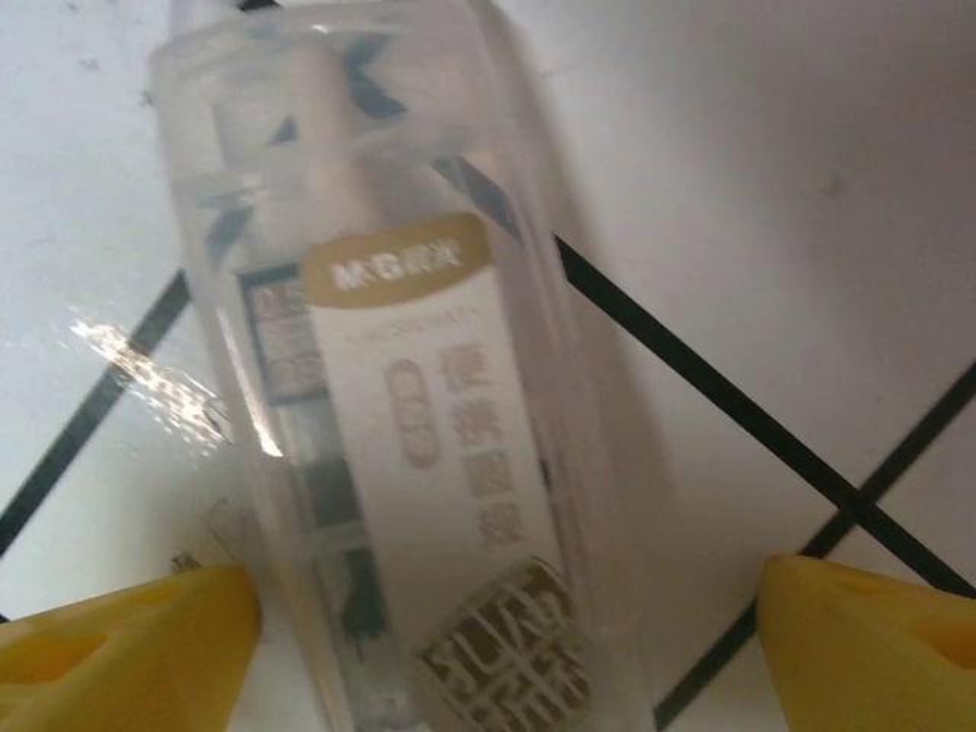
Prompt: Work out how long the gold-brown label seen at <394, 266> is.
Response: about 0.022 m

